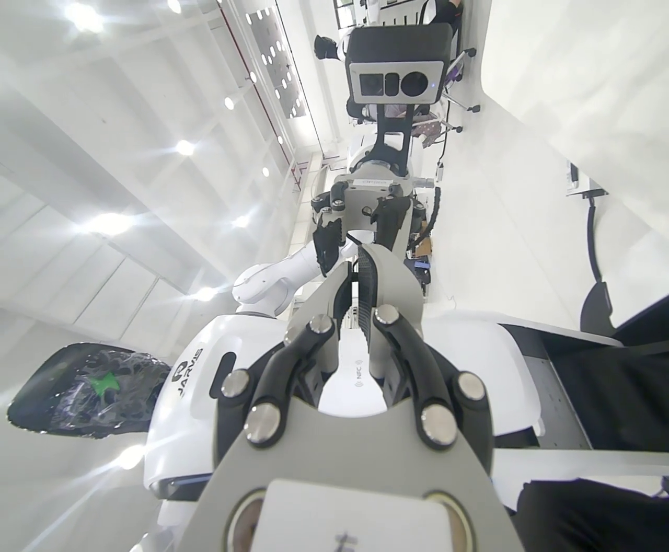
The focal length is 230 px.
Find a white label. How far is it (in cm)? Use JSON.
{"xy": [300, 516], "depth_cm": 4.7}
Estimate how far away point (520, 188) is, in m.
1.501
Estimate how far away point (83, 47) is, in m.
3.166
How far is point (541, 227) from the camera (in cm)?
133.8
